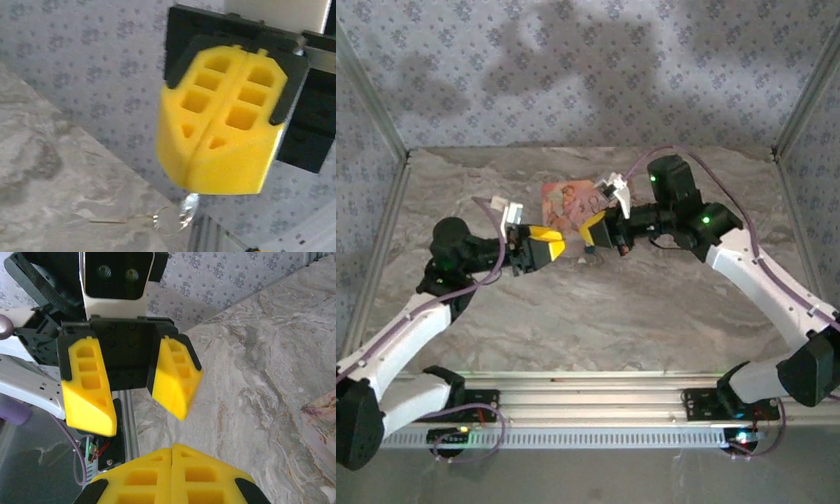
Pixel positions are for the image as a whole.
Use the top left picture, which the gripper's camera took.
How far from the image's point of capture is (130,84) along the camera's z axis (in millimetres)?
780

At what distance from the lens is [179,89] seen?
134mm

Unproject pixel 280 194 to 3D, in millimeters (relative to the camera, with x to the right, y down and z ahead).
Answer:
(267, 163, 777)

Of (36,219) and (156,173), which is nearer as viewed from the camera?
(36,219)

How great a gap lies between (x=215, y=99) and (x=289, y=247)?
1.307 ft

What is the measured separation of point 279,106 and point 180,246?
571 mm

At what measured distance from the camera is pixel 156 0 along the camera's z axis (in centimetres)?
72.7

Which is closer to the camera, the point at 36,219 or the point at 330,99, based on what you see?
the point at 330,99

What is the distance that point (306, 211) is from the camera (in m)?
0.775

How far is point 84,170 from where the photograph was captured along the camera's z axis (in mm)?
636

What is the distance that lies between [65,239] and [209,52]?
414mm

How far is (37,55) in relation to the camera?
2.648ft

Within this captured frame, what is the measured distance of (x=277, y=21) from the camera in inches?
6.61

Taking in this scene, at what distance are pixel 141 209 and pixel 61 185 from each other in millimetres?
175

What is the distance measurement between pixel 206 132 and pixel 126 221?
508 mm

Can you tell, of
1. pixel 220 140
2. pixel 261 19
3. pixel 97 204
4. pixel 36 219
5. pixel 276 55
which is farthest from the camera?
pixel 97 204

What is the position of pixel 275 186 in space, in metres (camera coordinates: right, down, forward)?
(0.255, 0.144, 0.775)

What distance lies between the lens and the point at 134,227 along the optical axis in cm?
59.3

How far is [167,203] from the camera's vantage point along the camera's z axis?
740mm

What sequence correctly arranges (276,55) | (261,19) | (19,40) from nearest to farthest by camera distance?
(276,55) → (261,19) → (19,40)

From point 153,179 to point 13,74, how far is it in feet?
1.336

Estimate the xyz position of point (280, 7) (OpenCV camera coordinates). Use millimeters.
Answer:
(54, -57, 163)

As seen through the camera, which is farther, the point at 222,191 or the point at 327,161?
the point at 327,161
